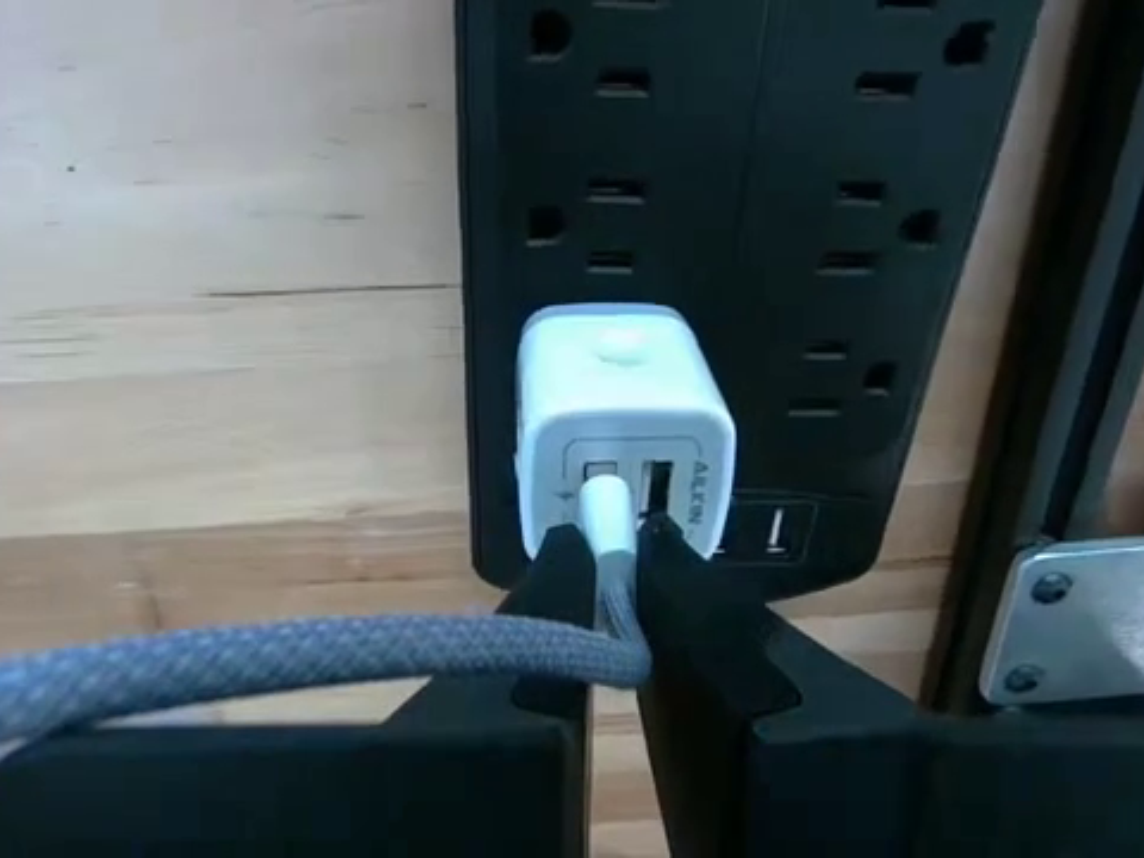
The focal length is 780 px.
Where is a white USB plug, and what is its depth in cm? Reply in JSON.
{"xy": [623, 406], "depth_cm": 12.1}
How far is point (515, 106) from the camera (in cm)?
13.2
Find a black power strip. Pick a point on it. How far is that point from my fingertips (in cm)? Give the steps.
Where the fingertips would meet: at (617, 563), depth ≈ 10.9 cm
Black power strip: at (728, 153), depth ≈ 13.7 cm
Forward = object depth - fingertip depth = 13.7 - 10.9 = 2.8 cm
Right of the fingertips ≈ 2.2 cm
Down from the fingertips ≈ -6.8 cm
Distance = √(forward² + right² + down²) = √(2.8² + 2.2² + (-6.8)²) = 7.7 cm
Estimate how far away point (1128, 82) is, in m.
0.151
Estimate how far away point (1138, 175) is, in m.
0.157
